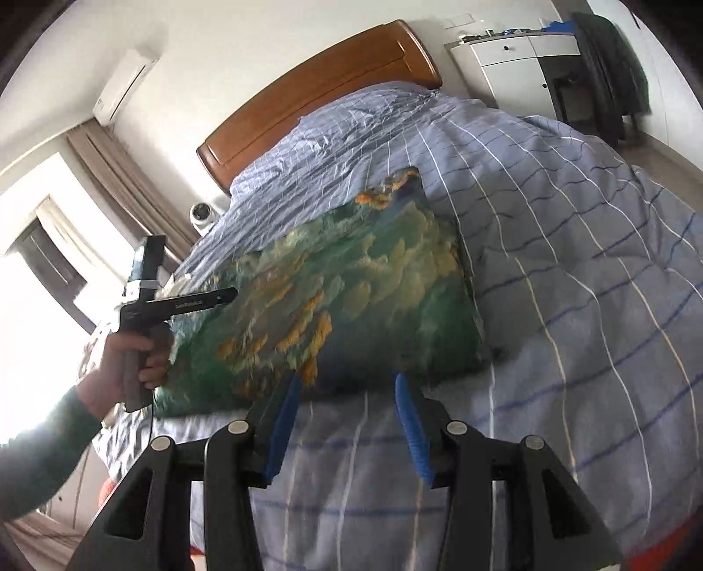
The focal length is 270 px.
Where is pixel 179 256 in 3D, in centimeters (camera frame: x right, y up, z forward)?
(-157.1, 44.1, 217.1)

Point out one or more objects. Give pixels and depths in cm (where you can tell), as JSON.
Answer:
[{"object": "wooden headboard", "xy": [317, 101], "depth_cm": 139.0}, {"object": "garment", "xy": [351, 299], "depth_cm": 19.5}, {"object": "bed", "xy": [571, 245], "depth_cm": 17.1}, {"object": "white dresser", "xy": [519, 57]}]

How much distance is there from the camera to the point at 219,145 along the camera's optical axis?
1.65 m

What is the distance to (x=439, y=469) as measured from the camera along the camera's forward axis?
0.199ft

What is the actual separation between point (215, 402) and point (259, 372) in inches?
2.82

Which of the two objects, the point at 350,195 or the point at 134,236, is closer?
the point at 350,195

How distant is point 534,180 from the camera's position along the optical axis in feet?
0.78

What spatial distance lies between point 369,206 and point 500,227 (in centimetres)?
14.9

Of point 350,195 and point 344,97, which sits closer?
point 350,195

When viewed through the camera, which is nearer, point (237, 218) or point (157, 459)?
point (157, 459)

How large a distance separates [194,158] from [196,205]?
43.6 centimetres

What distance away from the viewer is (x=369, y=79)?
1255 millimetres

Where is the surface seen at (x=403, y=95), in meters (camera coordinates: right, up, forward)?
(0.296, 1.087, 1.080)

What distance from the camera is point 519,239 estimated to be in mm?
205

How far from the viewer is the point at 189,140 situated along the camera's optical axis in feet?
5.61

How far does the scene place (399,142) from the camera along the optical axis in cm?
63.1

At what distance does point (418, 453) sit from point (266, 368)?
157 mm

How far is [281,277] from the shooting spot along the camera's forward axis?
0.28 metres
